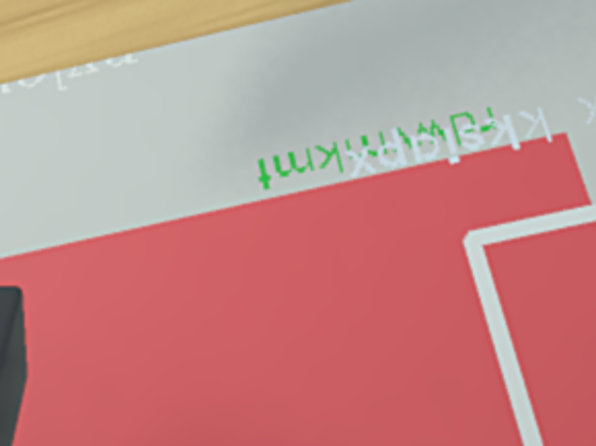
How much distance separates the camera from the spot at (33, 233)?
~15.5 cm
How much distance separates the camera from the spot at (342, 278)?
~15.0 cm
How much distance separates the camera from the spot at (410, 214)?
~15.2 cm
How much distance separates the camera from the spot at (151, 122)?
~15.9 cm
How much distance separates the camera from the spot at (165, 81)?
~16.1 cm
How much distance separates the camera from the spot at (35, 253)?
~15.4 cm
